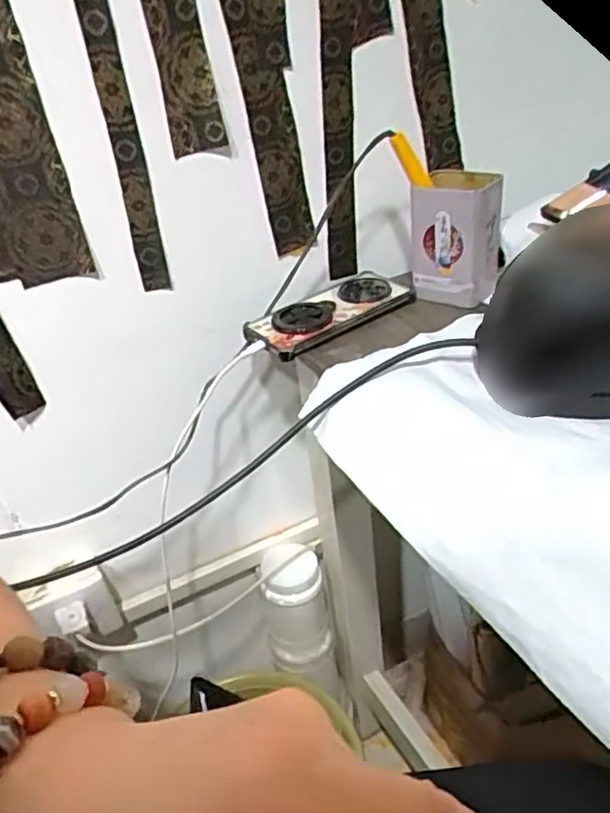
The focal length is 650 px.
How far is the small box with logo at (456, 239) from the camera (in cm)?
63.3
